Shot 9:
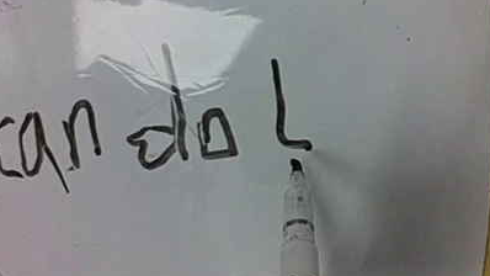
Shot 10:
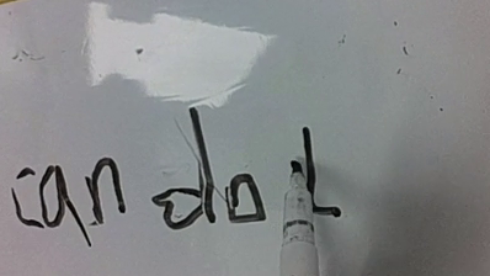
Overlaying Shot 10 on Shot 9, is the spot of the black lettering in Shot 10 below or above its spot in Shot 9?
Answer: Below
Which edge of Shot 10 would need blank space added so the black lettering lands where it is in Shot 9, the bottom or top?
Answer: Bottom
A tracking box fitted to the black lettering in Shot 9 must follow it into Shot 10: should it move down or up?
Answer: Down
